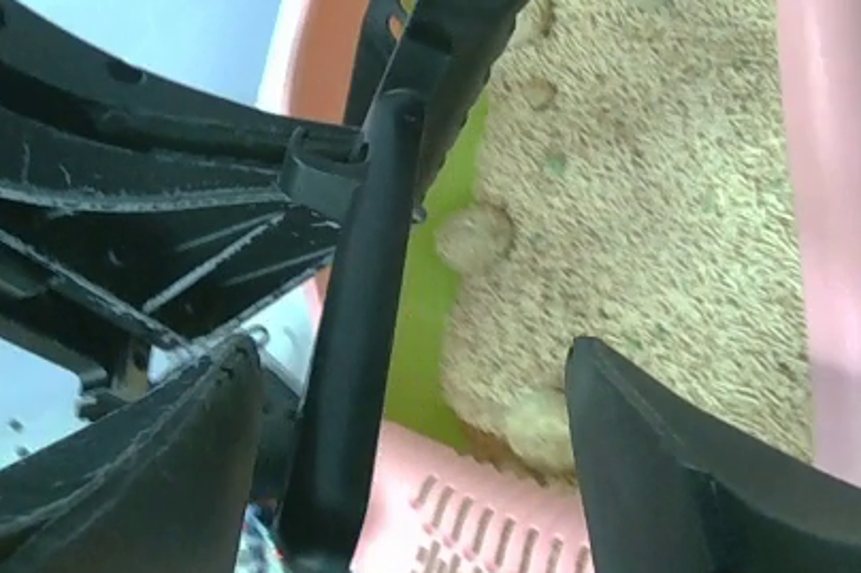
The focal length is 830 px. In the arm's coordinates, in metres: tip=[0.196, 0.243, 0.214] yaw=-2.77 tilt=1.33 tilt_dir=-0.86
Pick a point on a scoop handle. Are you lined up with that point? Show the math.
Scoop handle: at (352, 358)
Where the gripper would land, going straight down: (415, 355)
Offset right in the image ≈ -0.001 m
Offset up in the image ≈ -0.002 m
Image right, in the arm's axes = (cos(yaw), sin(yaw)) = (cos(-2.77), sin(-2.77)) = (-0.932, -0.363)
Image up, in the arm's axes = (-sin(yaw), cos(yaw)) = (0.363, -0.932)
Move = offset right × image right + offset up × image up = -0.001 × (-0.932, -0.363) + (-0.002) × (0.363, -0.932) = (0.000, 0.002) m
New position = tip + move = (0.196, 0.243) + (0.000, 0.002) = (0.196, 0.245) m
Length of the move = √(0.000² + 0.002²) = 0.002 m
Lined up (within 0.02 m)? 0.002 < 0.02, so yes
